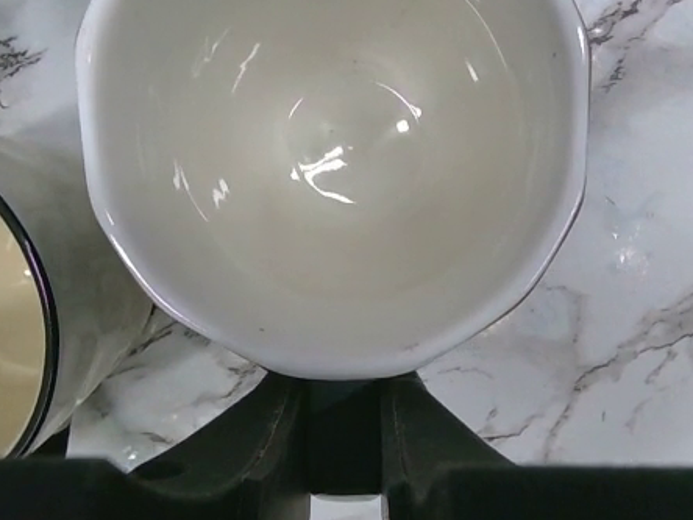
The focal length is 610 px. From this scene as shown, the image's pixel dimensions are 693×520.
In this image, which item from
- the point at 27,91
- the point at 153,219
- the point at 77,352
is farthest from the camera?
the point at 27,91

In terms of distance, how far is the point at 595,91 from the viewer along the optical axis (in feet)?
0.679

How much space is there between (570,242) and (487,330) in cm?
4.3

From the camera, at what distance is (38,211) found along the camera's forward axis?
13.3 centimetres

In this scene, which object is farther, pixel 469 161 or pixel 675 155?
pixel 675 155

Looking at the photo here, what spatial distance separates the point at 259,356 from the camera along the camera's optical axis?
0.098 meters

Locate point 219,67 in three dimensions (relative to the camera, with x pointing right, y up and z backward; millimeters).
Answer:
(-23, 34, -111)

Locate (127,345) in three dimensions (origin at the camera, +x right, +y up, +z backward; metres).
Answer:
(-0.069, -0.027, -0.195)

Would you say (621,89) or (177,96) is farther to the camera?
(621,89)

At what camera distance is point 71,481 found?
1.45 inches

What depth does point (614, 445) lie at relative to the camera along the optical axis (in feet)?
0.737

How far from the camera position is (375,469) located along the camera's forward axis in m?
0.117

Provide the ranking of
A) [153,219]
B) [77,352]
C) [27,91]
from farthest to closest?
1. [27,91]
2. [77,352]
3. [153,219]

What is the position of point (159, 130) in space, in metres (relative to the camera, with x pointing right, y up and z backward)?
(-0.032, 0.022, -0.106)

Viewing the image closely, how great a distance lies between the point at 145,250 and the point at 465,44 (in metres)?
0.064

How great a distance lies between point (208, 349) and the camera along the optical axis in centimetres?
21.7

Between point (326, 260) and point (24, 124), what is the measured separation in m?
0.146

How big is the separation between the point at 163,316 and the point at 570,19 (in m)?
0.166

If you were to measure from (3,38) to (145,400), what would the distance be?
0.129 metres

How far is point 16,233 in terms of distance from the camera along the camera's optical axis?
12.5 cm

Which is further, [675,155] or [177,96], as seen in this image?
[675,155]

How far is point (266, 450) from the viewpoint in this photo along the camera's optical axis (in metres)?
0.084

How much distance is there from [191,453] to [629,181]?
0.185 m
